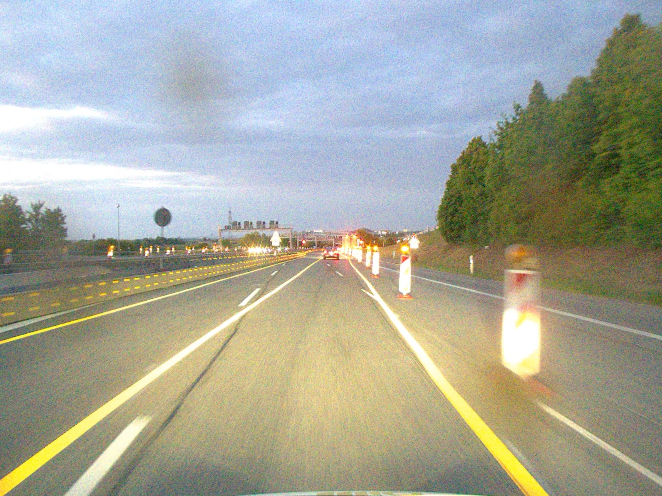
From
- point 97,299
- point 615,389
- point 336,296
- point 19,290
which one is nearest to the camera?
point 615,389

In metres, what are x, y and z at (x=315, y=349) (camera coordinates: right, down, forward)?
(-0.22, 1.43, 9.87)

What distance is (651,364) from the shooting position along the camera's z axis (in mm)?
8828

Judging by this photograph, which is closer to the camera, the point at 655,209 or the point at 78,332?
the point at 78,332

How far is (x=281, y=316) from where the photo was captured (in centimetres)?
1440

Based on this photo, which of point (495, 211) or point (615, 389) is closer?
point (615, 389)

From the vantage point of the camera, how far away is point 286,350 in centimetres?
992

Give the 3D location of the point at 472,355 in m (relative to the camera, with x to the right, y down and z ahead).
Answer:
(2.01, 1.45, 9.46)

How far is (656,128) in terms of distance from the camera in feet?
98.1

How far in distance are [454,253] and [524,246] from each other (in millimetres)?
17458

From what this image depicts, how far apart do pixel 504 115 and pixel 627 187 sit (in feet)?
76.5

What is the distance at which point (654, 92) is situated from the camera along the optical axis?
27.5 m

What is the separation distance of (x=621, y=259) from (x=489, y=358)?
75.2 feet

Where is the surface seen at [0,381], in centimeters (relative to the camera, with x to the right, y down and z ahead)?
(-372, 143, 754)

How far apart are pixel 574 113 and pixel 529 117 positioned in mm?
10252

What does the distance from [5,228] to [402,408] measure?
80.8 m

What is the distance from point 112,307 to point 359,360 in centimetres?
917

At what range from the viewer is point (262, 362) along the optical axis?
882 centimetres

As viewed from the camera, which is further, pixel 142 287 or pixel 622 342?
pixel 142 287

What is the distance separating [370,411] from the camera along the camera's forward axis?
627 cm

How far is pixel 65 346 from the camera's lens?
994 centimetres

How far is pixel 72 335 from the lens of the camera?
11.2 meters

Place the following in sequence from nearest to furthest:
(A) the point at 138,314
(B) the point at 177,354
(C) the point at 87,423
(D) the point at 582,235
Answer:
1. (C) the point at 87,423
2. (B) the point at 177,354
3. (A) the point at 138,314
4. (D) the point at 582,235
